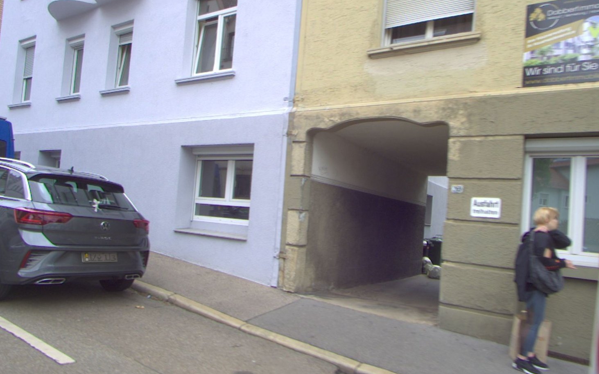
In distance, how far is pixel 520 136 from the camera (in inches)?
190

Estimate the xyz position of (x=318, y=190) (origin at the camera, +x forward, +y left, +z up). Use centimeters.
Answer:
(685, -33, -6)

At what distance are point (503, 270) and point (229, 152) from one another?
5100 mm

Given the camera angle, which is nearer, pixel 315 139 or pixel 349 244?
pixel 315 139

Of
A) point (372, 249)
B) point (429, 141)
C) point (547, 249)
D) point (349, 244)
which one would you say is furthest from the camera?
point (372, 249)

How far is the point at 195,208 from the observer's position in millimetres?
8330

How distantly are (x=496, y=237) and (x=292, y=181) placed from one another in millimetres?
3126

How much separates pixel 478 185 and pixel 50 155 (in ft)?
36.4

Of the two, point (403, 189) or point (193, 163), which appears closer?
point (193, 163)

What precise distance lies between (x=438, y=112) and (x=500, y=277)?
85.5 inches

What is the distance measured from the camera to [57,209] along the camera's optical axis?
14.8ft

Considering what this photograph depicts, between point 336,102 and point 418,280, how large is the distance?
6205 mm

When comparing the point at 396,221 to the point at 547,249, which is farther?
the point at 396,221

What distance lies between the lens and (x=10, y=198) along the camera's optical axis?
185 inches

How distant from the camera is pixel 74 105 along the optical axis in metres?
10.5

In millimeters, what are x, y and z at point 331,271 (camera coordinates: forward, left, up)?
(7250, -589, -1468)

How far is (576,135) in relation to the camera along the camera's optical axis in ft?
15.1

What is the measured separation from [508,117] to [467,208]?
1.19 meters

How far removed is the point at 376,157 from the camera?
893 centimetres

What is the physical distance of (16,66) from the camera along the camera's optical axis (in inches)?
495

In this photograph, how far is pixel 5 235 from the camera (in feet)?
14.4

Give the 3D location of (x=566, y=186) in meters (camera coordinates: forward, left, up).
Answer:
(4.98, -3.38, 0.01)

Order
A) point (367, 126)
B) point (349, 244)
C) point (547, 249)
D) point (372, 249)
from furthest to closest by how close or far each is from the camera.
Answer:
point (372, 249) → point (349, 244) → point (367, 126) → point (547, 249)
